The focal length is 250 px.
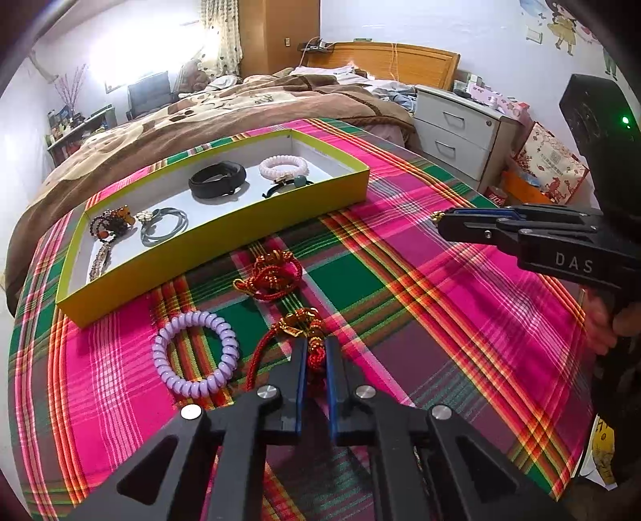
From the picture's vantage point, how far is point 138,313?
139 mm

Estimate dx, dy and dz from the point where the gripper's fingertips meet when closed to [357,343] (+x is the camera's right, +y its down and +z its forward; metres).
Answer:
(0.022, 0.000, 0.001)

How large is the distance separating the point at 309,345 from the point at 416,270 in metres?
0.096

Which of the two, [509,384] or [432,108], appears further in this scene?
[432,108]

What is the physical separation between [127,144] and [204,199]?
0.794 meters

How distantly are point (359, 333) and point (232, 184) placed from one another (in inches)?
7.12

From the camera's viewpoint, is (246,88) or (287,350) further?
(246,88)

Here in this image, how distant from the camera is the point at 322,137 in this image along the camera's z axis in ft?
1.115

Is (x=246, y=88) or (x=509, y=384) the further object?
(x=246, y=88)

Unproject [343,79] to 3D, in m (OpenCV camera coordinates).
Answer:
(0.159, -1.270, 1.163)

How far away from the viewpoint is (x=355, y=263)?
0.170 metres

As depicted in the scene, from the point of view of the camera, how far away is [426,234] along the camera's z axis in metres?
0.192

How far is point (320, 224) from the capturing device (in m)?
0.195

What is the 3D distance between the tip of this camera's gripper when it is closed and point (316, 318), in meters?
0.016

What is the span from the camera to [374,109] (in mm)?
774

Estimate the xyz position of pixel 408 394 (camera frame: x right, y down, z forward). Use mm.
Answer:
(47, 59, 112)

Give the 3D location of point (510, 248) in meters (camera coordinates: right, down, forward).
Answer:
(0.102, -0.017, 0.101)

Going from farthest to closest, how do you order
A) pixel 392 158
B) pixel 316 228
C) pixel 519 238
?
pixel 392 158 → pixel 316 228 → pixel 519 238

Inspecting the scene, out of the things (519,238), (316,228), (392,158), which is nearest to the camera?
(519,238)

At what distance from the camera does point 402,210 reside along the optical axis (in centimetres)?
21.3

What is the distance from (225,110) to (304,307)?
999mm

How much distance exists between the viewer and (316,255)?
17.4cm

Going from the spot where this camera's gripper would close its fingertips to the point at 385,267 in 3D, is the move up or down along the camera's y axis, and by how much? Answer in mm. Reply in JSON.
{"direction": "up", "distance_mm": 44}

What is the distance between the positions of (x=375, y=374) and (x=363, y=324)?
31 mm

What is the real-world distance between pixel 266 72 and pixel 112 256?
2331mm

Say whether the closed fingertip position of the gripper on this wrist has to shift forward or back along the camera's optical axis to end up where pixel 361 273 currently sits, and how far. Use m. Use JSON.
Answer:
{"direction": "forward", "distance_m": 0.033}

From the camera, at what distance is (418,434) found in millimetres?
62
